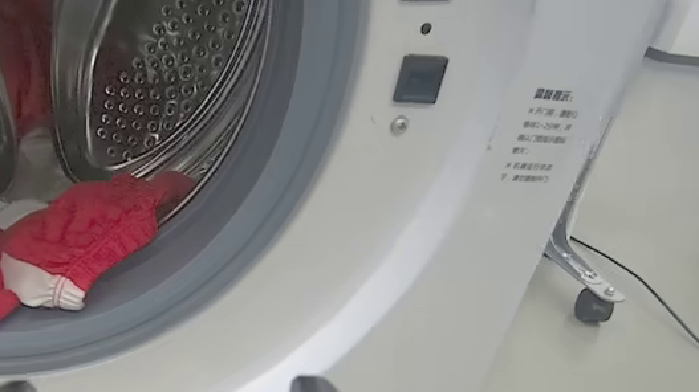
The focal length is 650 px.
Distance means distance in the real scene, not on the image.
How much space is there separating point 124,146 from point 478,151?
400 mm

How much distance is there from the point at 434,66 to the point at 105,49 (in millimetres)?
381

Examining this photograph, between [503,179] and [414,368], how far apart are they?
12.2cm

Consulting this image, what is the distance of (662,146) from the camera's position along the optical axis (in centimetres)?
200.1

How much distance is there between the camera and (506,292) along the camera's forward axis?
384 millimetres

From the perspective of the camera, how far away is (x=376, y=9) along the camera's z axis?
284 mm

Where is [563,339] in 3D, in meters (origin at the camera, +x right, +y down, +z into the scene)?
(0.310, 0.218, 1.064)

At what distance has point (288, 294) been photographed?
0.331 meters

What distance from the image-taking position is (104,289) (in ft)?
1.044

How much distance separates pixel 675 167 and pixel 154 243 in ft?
5.785

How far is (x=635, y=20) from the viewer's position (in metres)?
0.324

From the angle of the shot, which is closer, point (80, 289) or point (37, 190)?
point (80, 289)

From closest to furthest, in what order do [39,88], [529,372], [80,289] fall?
[80,289]
[39,88]
[529,372]

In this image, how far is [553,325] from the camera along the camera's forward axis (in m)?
1.098

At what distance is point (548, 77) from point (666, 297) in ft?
3.495

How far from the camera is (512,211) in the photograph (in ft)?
1.161

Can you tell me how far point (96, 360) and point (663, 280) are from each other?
1.207 m

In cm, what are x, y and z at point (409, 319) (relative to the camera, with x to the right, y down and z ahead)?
(3.2, 6.8, 37.1)

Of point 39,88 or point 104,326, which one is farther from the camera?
point 39,88

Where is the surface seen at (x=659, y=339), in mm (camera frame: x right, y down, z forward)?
(464, 227, 1128)

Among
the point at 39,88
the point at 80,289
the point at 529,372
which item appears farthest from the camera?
the point at 529,372

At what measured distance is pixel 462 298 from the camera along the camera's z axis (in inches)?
14.82
